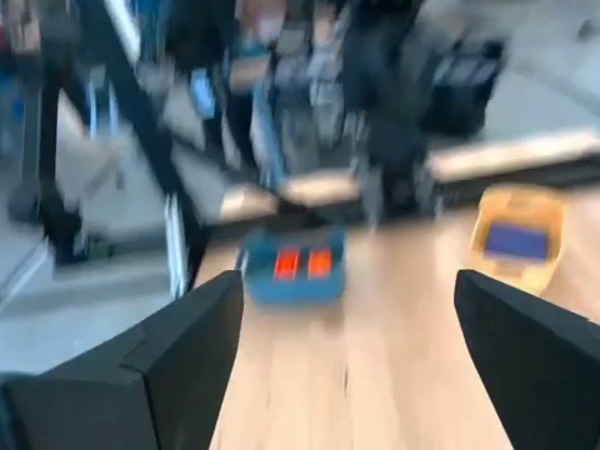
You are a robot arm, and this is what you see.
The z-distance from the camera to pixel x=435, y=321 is 484 mm.
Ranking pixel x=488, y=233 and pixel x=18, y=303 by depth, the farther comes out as pixel x=18, y=303.
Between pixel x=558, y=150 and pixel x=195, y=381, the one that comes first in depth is pixel x=195, y=381.
